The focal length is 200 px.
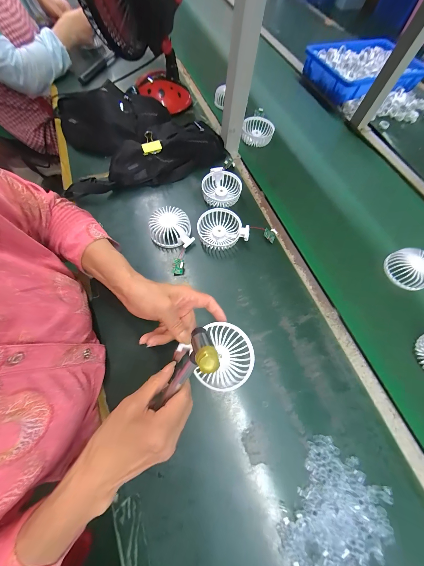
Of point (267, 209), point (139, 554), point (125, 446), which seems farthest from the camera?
point (267, 209)

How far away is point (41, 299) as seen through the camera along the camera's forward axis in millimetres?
237

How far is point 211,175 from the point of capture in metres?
0.459

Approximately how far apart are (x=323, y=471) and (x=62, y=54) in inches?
45.50

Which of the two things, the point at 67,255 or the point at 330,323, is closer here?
the point at 67,255

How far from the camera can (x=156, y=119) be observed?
0.492 metres

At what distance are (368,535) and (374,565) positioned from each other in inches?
1.06

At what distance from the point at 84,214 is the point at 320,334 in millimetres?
453

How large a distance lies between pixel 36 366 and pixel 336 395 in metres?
0.420

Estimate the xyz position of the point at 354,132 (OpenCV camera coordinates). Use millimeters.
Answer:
(435, -457, 607)

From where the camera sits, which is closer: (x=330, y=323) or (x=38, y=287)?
(x=38, y=287)

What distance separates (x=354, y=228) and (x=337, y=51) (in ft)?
2.058

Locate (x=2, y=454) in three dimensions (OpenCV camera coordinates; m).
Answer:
(-0.195, 0.160, 0.186)

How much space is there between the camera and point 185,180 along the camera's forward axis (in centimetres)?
48.3

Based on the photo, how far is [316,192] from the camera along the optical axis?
1.731 ft

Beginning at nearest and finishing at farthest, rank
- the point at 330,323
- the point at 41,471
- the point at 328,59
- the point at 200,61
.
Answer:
the point at 41,471 < the point at 330,323 < the point at 328,59 < the point at 200,61

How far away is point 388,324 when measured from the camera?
39.9 centimetres

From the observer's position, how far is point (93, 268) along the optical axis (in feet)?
1.002

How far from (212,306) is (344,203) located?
1.553 feet

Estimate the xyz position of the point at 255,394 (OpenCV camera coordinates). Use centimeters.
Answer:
(7.0, 17.9, 32.1)

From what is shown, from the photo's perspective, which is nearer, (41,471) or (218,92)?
(41,471)

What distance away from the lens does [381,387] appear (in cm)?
33.7

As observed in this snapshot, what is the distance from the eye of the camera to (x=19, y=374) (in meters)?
0.202
